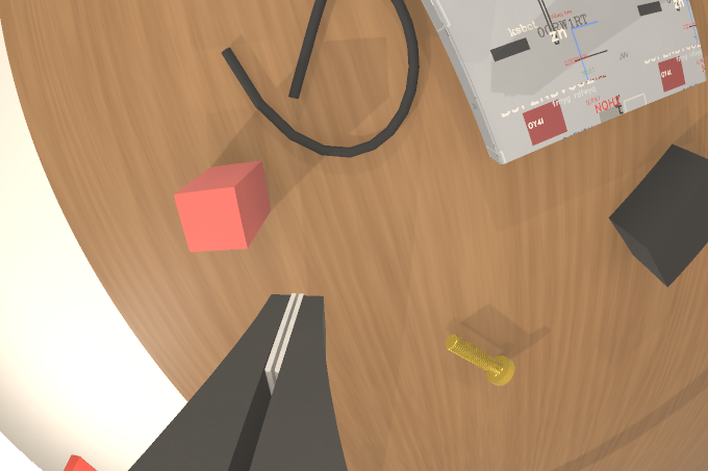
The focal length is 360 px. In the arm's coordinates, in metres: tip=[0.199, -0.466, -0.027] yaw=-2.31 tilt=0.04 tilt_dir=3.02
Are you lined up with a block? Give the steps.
Block: pixel (224, 207)
Going straight down, the gripper lands at: (322, 225)
Offset right in the picture ≈ -0.031 m
Offset up in the picture ≈ 0.024 m
Picture right, in the arm's axes = (cos(yaw), sin(yaw)) = (cos(-2.31), sin(-2.31)) = (-0.674, -0.739)
Picture up, in the arm's axes = (-sin(yaw), cos(yaw)) = (0.739, -0.674)
Move = offset right * picture right + offset up * picture up = -0.031 * (-0.674, -0.739) + 0.024 * (0.739, -0.674) = (0.039, 0.007) m
Goal = tip + move = (0.199, -0.466) + (0.039, 0.007) = (0.238, -0.459) m
Distance to move = sqrt(0.039^2 + 0.007^2) = 0.040 m
Lined up (within 0.02 m)? 0.040 >= 0.02, so no
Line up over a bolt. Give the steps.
Bolt: pixel (472, 354)
Going straight down, the gripper lands at: (322, 225)
Offset right in the picture ≈ 0.084 m
Offset up in the picture ≈ -0.074 m
Picture right, in the arm's axes = (cos(yaw), sin(yaw)) = (cos(-2.31), sin(-2.31)) = (-0.674, -0.739)
Picture up, in the arm's axes = (-sin(yaw), cos(yaw)) = (0.739, -0.674)
Move = offset right * picture right + offset up * picture up = 0.084 * (-0.674, -0.739) + (-0.074) * (0.739, -0.674) = (-0.111, -0.012) m
Goal = tip + move = (0.199, -0.466) + (-0.111, -0.012) = (0.088, -0.478) m
Distance to move = sqrt((-0.111)^2 + (-0.012)^2) = 0.112 m
Lined up before the move (within 0.02 m)? 0.112 >= 0.02, so no
